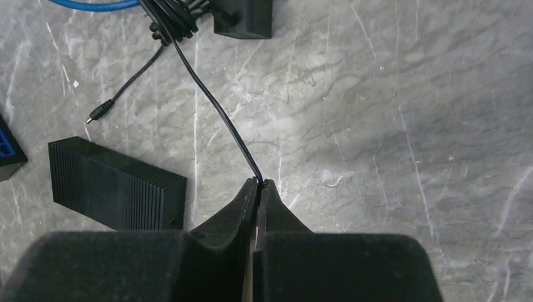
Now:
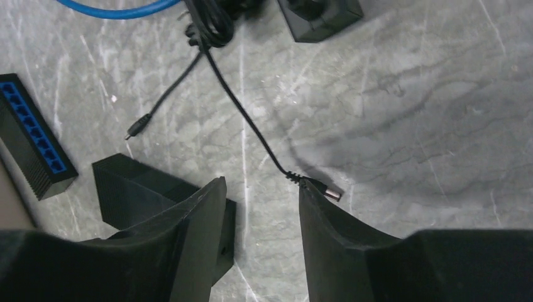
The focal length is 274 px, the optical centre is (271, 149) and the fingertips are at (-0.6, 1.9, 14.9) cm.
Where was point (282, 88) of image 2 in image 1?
[228, 78]
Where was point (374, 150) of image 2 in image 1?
[296, 127]
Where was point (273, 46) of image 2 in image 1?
[222, 44]
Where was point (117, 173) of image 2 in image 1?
[74, 151]
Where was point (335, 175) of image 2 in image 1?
[268, 149]
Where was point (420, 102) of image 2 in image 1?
[327, 90]
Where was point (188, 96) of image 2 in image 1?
[149, 83]
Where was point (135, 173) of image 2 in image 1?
[92, 152]
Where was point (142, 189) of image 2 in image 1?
[100, 165]
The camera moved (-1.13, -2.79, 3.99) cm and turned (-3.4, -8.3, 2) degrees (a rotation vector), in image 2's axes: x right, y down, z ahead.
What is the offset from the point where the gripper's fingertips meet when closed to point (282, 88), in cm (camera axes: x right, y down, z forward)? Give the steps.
Match in image 1: (228, 78)
Lens distortion: small
With the camera's turn undone = (228, 78) rotated by (3.4, 8.3, -2) degrees = (265, 62)
Parallax in y = 62 − 88 = -26 px
Pixels from centre = 62 − 149 = -87 px
Depth = (focal length × move down − pixels from centre × move ahead) ÷ parallax = (274 × (-2.79) − (-87) × 3.99) ÷ (-26) = (-764.46 − (-347.13)) ÷ (-26) = -417.33 ÷ (-26) = 16.1 cm
Right of the camera = (x − centre x) × depth ÷ focal length = (282 − 271) × 16.1 ÷ 274 = 0.6 cm
Down from the camera = (y − centre y) × depth ÷ focal length = (88 − 149) × 16.1 ÷ 274 = -3.6 cm
Offset = (right, down, depth) − fingertips = (0.6, -3.6, 16.1) − (-0.6, 1.9, 14.9) = (1.2, -5.5, 1.2) cm
Is that point where the fingertips would close? no
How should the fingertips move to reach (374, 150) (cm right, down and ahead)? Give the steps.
Match in image 1: (296, 127)
Lens distortion: small
With the camera's turn undone = (296, 127) rotated by (3.4, 8.3, -2) degrees = (336, 108)
Parallax in y = 108 − 150 = -42 px
Pixels from centre = 108 − 149 = -41 px
Depth = (focal length × move down − pixels from centre × move ahead) ÷ parallax = (274 × (-2.79) − (-41) × 3.99) ÷ (-42) = (-764.46 − (-163.59)) ÷ (-42) = -600.87 ÷ (-42) = 14.3 cm
Right of the camera = (x − centre x) × depth ÷ focal length = (374 − 271) × 14.3 ÷ 274 = 5.4 cm
Down from the camera = (y − centre y) × depth ÷ focal length = (150 − 149) × 14.3 ÷ 274 = 0.1 cm
Offset = (right, down, depth) − fingertips = (5.4, 0.1, 14.3) − (-0.6, 1.9, 14.9) = (6.0, -1.8, -0.6) cm
Is that point where the fingertips would close? no
